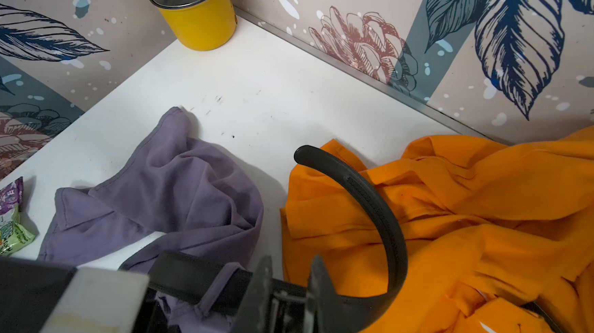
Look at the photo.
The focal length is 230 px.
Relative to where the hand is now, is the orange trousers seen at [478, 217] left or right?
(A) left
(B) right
(B) right
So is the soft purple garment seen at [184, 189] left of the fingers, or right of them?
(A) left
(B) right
(A) left
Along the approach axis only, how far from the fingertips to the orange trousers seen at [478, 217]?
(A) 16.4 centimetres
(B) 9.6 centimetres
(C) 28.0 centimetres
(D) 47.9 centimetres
(A) 16.4 centimetres
